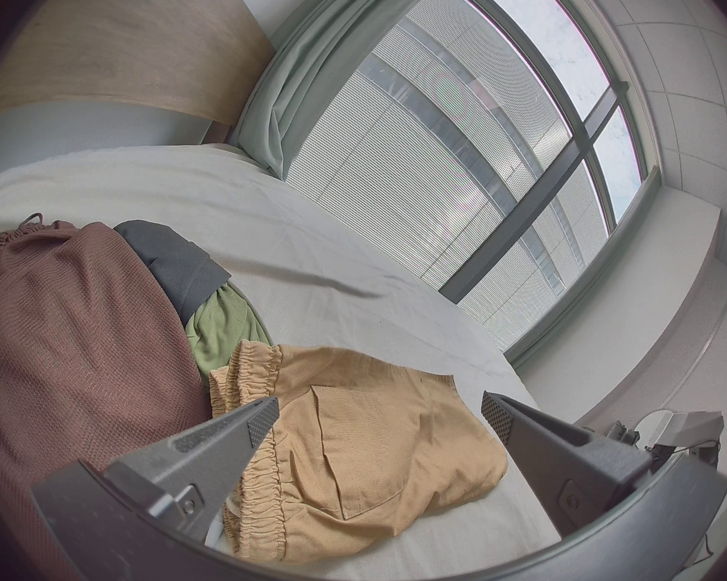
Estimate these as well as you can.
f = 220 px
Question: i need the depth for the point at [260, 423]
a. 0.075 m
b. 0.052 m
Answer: a

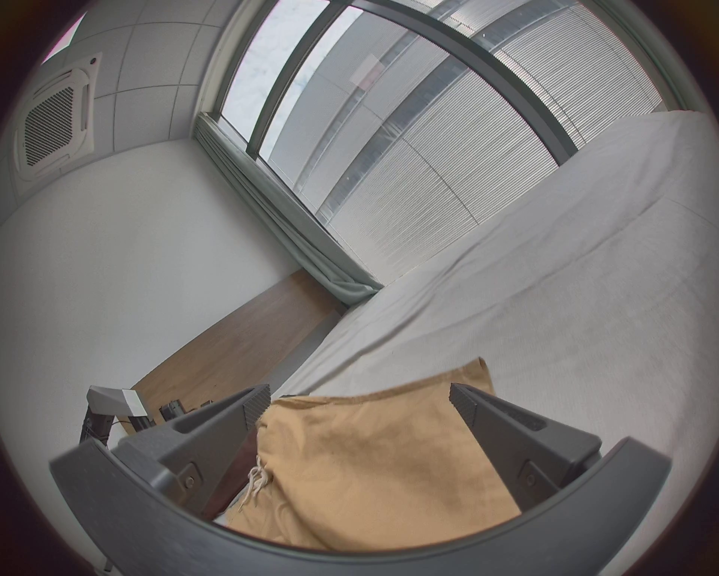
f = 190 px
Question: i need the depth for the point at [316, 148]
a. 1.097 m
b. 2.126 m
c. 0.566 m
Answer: a

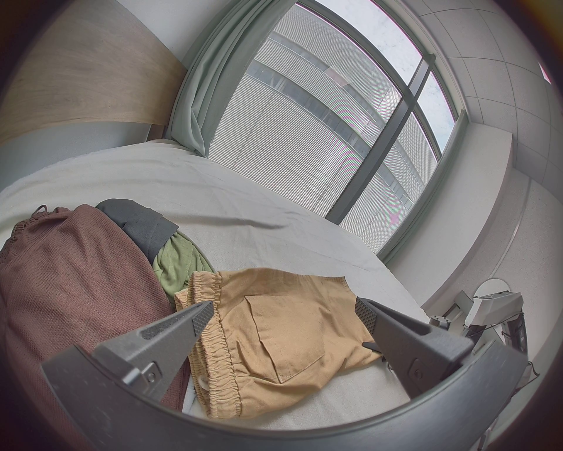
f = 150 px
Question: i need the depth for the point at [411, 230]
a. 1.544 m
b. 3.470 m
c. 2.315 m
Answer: a

